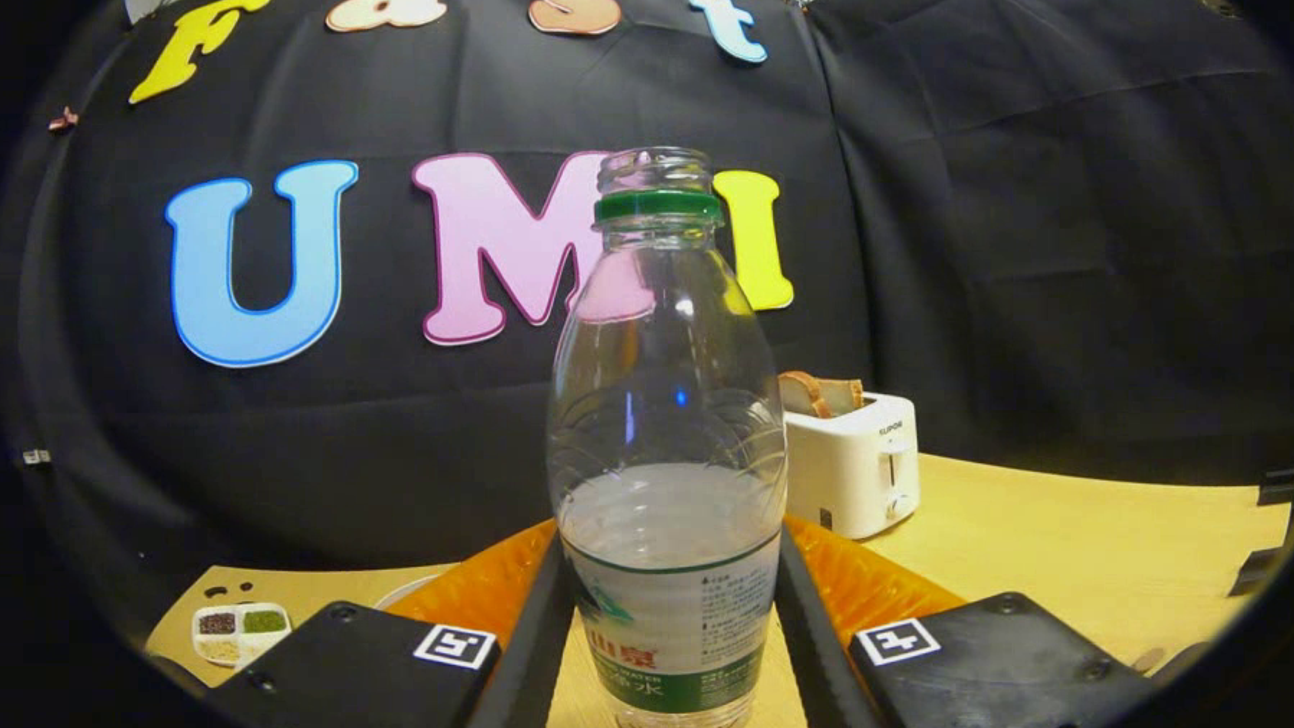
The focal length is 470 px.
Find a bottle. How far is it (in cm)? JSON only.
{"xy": [664, 407], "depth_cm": 9.8}
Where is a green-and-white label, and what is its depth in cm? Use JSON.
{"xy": [677, 620], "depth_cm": 9.3}
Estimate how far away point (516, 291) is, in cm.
61.9
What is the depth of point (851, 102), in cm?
101.5
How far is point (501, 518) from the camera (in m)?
0.567
